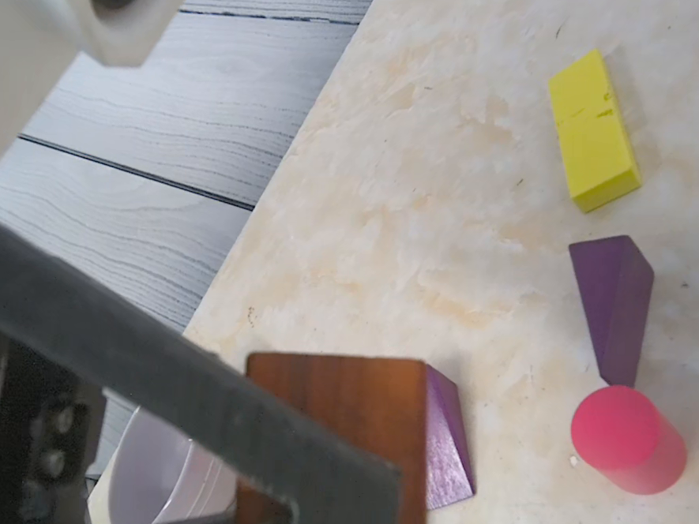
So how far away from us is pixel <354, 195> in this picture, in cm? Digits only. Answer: 44.5
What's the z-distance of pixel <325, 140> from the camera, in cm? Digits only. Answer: 52.7
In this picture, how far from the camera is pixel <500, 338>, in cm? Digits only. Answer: 27.6
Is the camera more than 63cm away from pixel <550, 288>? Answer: nope
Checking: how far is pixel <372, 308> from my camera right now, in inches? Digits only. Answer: 14.2
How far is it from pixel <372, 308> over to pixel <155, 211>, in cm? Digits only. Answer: 34.4
